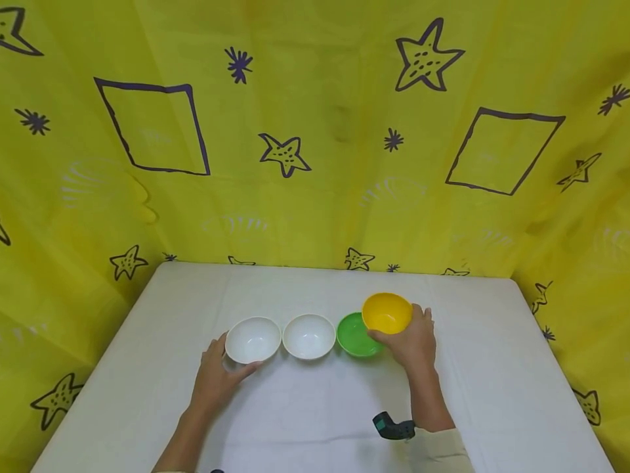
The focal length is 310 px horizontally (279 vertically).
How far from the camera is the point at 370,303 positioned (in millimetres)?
618

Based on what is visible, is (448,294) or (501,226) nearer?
(501,226)

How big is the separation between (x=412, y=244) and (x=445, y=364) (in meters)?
0.314

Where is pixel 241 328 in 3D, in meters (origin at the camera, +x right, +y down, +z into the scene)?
(-0.152, 0.216, 0.675)

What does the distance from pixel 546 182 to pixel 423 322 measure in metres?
0.402

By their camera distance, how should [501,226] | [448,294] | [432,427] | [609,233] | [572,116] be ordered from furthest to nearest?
[448,294] > [501,226] > [609,233] > [572,116] > [432,427]

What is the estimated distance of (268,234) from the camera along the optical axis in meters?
0.778

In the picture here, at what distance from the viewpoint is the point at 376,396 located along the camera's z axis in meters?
0.617

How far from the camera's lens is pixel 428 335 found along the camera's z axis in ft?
1.740

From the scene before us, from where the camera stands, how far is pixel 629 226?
0.513m

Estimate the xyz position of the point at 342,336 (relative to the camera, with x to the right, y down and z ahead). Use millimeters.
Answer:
(62, 249, 693)

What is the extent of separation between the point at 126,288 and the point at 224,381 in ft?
1.317

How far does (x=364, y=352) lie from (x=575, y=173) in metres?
0.616

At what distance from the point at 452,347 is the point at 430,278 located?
0.215 m

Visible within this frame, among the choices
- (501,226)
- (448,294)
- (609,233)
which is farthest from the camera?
(448,294)

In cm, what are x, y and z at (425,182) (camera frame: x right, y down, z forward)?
(22.6, -12.3, 61.2)

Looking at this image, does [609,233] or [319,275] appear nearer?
[609,233]

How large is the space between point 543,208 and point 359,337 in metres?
0.524

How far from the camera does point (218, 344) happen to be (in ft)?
2.098

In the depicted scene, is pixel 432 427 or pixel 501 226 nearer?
pixel 432 427

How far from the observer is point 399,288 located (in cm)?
81.6

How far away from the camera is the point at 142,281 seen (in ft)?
2.790

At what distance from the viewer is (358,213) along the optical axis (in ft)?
2.310
